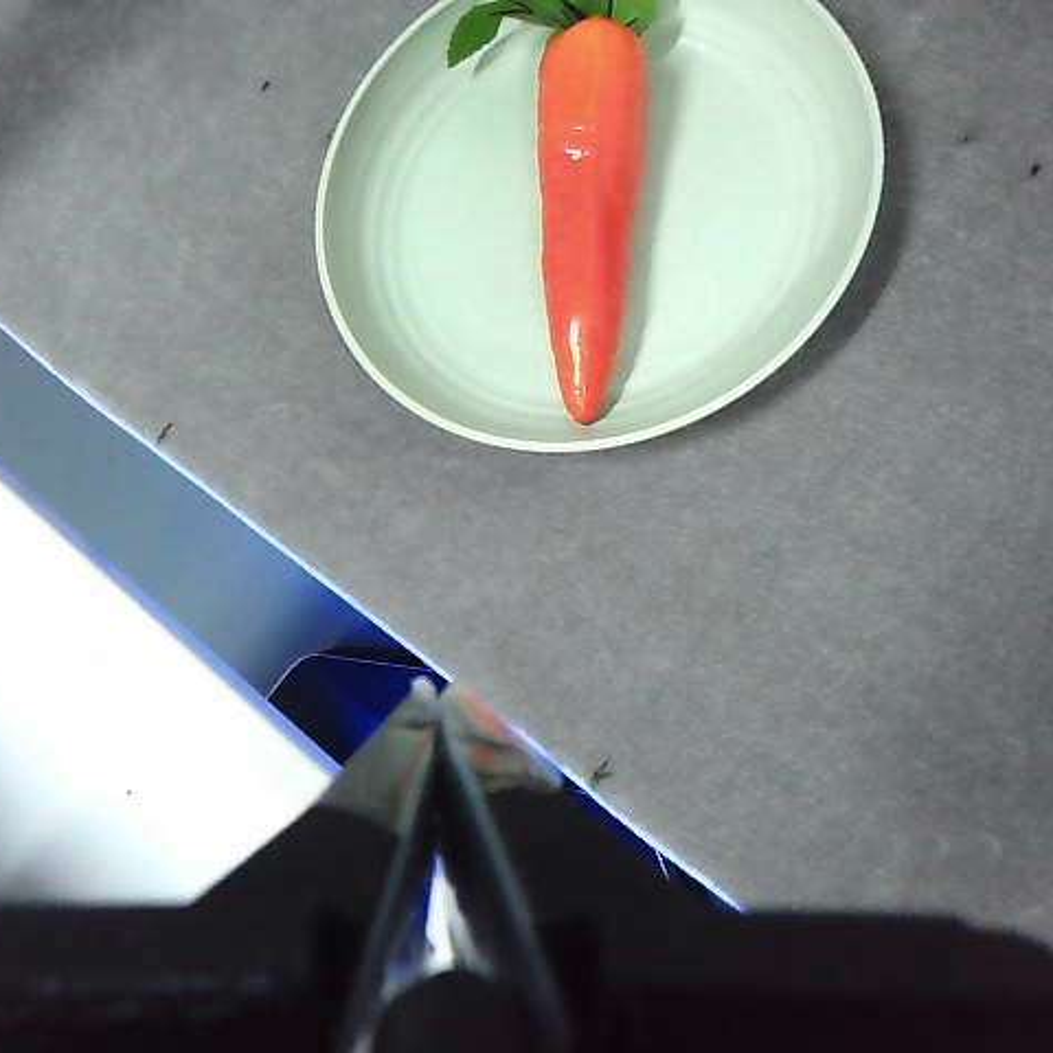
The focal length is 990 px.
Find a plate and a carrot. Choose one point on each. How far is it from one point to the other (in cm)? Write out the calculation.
Plate: at (762, 191), depth ≈ 35.1 cm
Carrot: at (591, 108), depth ≈ 33.7 cm
Gap in the image plane ≈ 6.7 cm
Depth gap = 35.1 - 33.7 = 1.4 cm
Distance = √(gap in the image plane² + depth gap²) = √(6.7² + 1.4²) = 6.8 cm
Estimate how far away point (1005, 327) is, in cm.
32.1
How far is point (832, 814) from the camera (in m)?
0.30
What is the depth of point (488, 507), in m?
0.36
